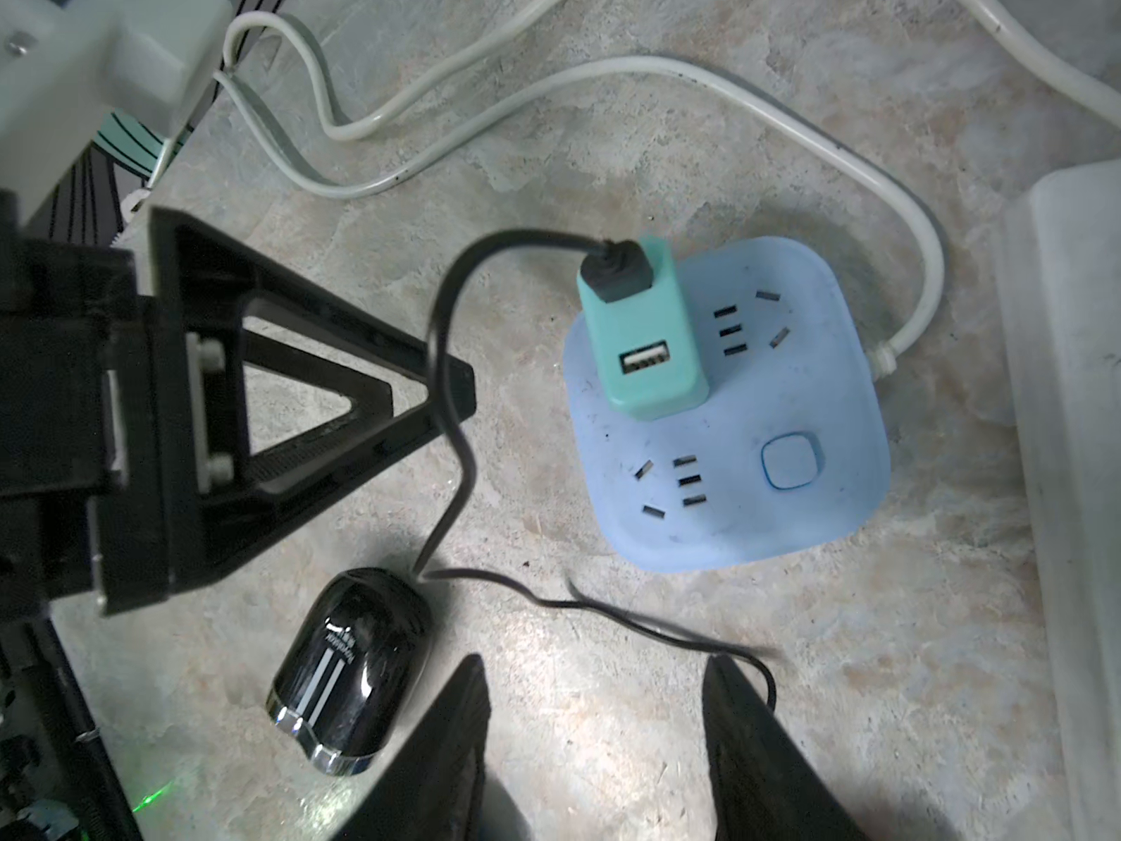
Using the usual image convention with the origin at the top-left corner, which has a smaller row index: the teal charger or the blue socket block seen at (741, 523)? the teal charger
Is the teal charger's center x pixel coordinate less than the black shaver's? no
To retreat from the black shaver, should a gripper at the image's centre head right or left in the picture? right
Moving at the same steady speed straight from the camera, which could the gripper reach last, the teal charger or the black shaver? the black shaver
If the teal charger and the black shaver were towed in a line straight toward the camera, would the teal charger be in front? yes
